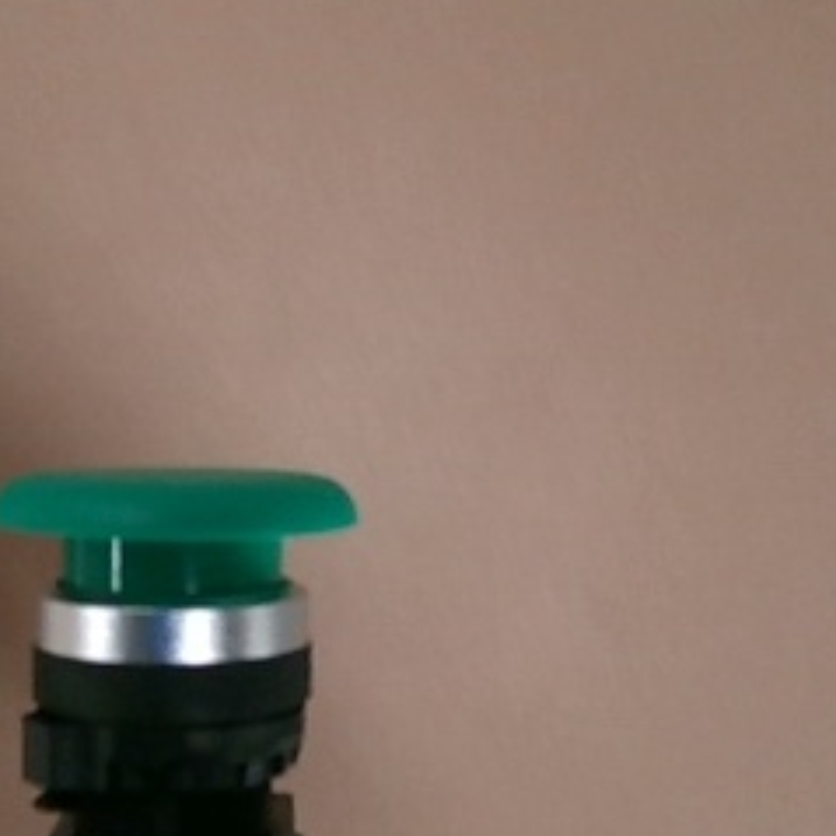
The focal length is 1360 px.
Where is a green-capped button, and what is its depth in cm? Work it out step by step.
Location: (190, 533)
Endpoints: (173, 470), (173, 603)
Size in the image = 603 - 470 = 133 px
Actual size ≈ 1.3 cm
Depth = focal length · actual size / size in the image = 1360 · 1.3 / 133 = 13.3 cm
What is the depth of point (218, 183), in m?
0.333
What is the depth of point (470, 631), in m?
0.346
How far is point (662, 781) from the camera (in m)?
0.352
